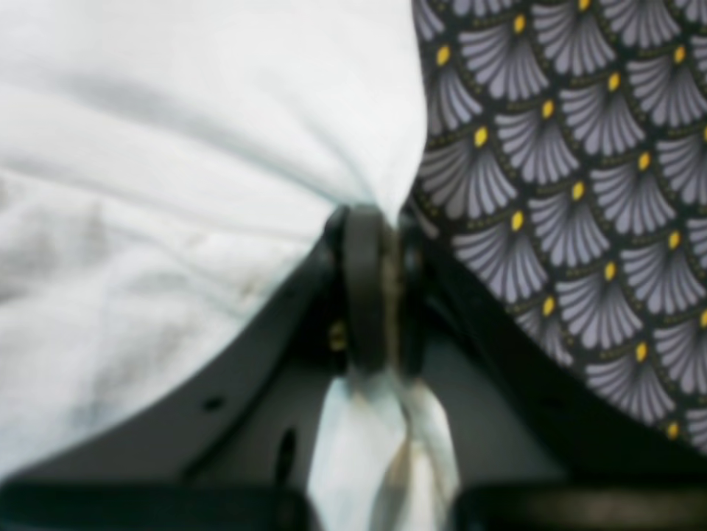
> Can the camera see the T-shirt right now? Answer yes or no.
Yes
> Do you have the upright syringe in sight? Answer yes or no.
No
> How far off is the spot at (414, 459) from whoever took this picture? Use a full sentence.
The distance from the camera to the spot at (414, 459) is 0.106 m.
